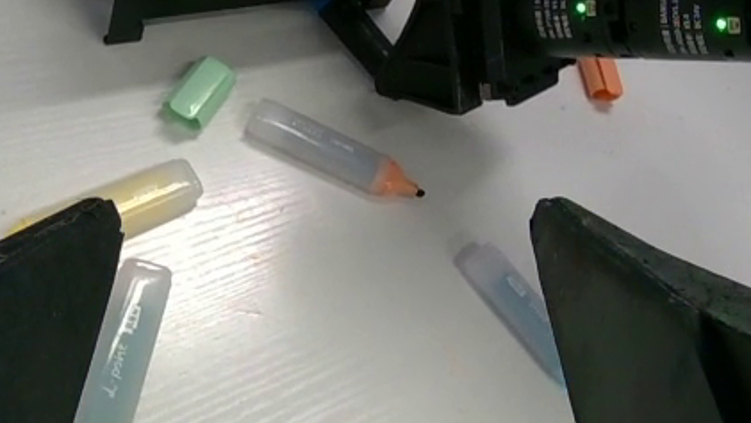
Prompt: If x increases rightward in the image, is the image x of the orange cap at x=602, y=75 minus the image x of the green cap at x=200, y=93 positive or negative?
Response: positive

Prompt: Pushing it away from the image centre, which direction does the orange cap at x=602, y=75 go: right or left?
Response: right

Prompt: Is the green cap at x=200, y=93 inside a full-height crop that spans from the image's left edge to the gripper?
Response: yes

